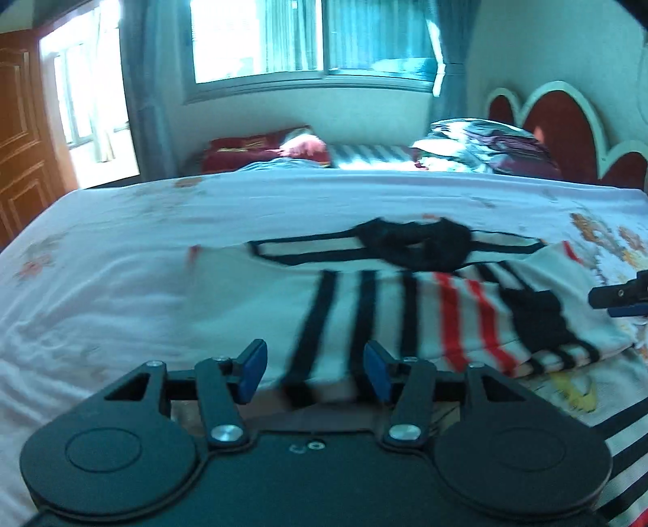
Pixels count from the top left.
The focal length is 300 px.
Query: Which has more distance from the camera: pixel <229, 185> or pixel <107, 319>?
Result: Pixel <229, 185>
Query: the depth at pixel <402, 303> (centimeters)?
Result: 24.7 cm
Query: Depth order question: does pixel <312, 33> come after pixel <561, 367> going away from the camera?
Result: Yes
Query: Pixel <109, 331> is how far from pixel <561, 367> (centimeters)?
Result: 41.6 cm
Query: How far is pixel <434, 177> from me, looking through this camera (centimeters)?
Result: 51.6 cm
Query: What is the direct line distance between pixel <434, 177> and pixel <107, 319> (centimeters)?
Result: 55.6 cm
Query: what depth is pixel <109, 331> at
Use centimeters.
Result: 23.6 cm
